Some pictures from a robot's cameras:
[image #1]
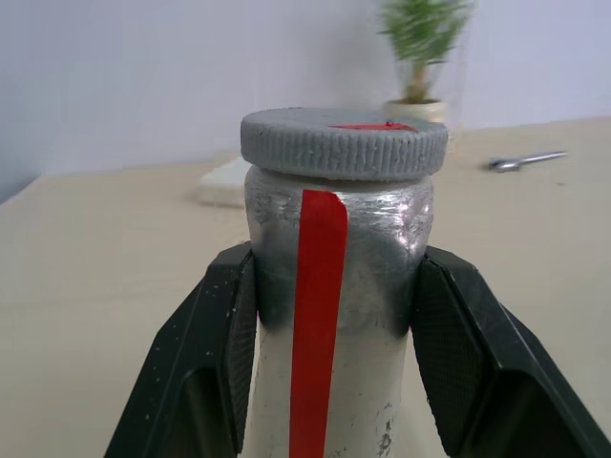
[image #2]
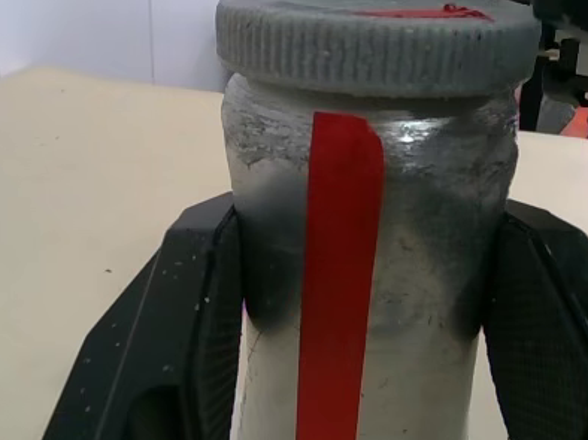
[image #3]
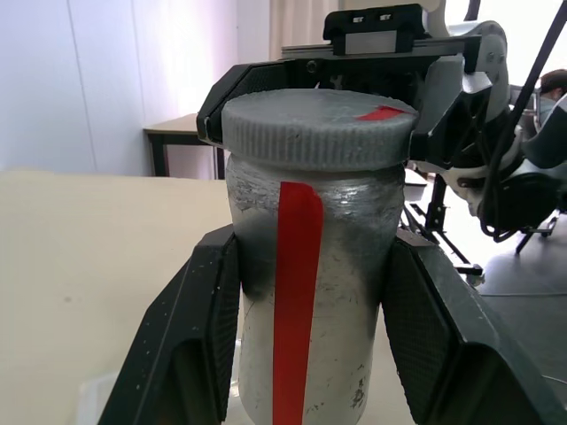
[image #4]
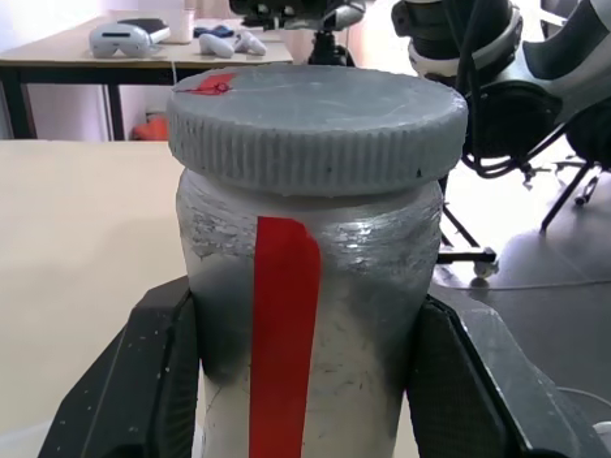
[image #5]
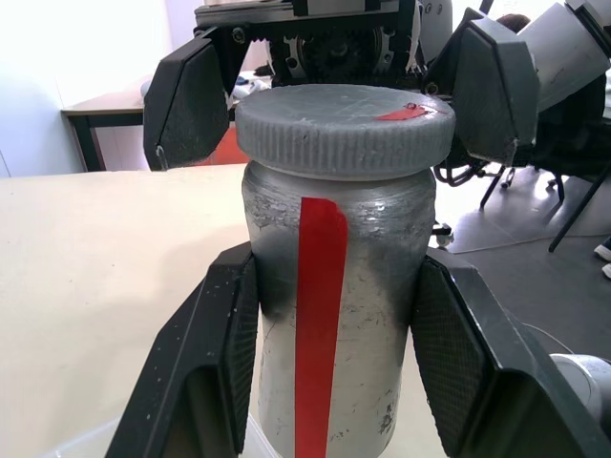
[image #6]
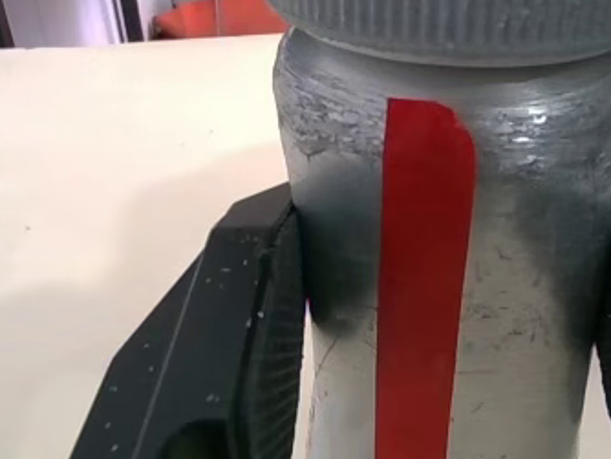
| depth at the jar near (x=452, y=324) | 8 cm |
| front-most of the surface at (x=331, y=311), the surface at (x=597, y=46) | The surface at (x=597, y=46) |
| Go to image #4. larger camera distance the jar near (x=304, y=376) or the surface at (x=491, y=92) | The surface at (x=491, y=92) |
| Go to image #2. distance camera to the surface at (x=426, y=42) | 6 cm |
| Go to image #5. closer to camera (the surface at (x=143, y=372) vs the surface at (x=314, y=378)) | The surface at (x=143, y=372) |
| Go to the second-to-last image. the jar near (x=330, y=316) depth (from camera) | 8 cm |
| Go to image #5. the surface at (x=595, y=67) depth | 25 cm |
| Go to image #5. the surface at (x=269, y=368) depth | 10 cm |
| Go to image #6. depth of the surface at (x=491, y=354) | 8 cm |
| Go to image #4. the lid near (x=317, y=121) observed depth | 7 cm |
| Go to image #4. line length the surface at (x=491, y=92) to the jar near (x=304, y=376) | 37 cm |
